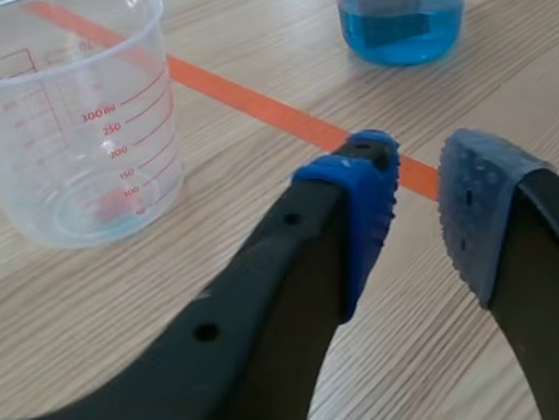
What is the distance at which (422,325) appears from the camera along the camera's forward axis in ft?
0.675

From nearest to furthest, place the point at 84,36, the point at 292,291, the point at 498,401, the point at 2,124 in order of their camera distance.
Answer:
the point at 292,291, the point at 498,401, the point at 2,124, the point at 84,36

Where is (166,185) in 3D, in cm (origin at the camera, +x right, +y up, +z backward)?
(-4.8, 1.1, -26.0)

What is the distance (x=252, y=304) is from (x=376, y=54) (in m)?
0.294

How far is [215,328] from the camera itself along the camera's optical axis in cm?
8.2

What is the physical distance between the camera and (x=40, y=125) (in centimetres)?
21.0

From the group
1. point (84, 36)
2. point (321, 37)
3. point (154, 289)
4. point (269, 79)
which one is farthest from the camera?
point (321, 37)

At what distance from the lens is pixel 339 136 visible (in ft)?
1.003

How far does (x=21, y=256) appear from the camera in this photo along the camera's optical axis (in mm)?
266

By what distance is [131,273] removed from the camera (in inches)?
9.78

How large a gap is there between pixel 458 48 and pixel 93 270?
0.260 metres

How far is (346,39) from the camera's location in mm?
367

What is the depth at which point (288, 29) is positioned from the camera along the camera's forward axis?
1.393 ft

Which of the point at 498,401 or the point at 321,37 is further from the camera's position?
the point at 321,37

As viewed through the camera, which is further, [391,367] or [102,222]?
[102,222]

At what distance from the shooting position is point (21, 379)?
0.216 m

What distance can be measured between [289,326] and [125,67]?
151 millimetres

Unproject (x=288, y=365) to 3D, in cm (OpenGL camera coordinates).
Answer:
(0.2, -2.4, -9.3)

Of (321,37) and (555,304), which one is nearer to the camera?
(555,304)

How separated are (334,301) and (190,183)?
18.5 cm

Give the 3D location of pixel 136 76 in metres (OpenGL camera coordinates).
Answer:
(-0.052, 0.049, -0.221)

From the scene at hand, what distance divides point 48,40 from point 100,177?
0.268ft

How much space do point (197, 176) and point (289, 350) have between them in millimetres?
210
